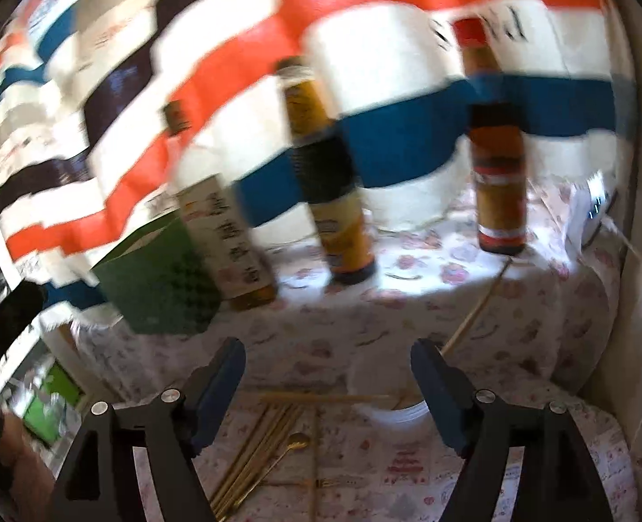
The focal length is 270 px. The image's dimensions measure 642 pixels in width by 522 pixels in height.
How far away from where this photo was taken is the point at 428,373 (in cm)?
9.0

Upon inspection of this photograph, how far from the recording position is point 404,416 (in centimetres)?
19.9

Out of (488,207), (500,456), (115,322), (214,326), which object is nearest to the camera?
(500,456)

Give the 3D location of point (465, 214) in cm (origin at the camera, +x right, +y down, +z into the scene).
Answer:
(18.7, -6.2, 31.5)

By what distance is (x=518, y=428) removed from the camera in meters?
0.052

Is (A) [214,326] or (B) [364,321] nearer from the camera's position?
(B) [364,321]

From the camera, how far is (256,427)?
12.62 inches

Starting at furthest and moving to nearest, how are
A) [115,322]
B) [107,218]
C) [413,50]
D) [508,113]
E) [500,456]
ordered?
[115,322], [107,218], [508,113], [413,50], [500,456]

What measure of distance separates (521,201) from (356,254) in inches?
7.40

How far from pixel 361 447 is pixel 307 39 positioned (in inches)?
16.27

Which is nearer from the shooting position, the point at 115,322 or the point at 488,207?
the point at 488,207

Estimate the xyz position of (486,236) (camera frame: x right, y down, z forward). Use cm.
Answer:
(18.1, -2.8, 25.8)

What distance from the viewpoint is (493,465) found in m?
0.041

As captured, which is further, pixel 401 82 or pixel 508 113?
pixel 508 113

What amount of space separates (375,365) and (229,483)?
9.65 inches

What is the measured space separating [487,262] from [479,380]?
0.524ft

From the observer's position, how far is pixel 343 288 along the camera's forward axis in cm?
29.7

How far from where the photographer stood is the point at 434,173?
19.5 centimetres

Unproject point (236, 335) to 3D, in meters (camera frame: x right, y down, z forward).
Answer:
(-0.109, 0.095, 0.326)

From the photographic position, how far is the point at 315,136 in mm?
228

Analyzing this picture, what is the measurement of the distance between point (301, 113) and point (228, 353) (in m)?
0.208

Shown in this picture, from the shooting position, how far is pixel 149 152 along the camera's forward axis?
308 mm

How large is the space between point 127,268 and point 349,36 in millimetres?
332
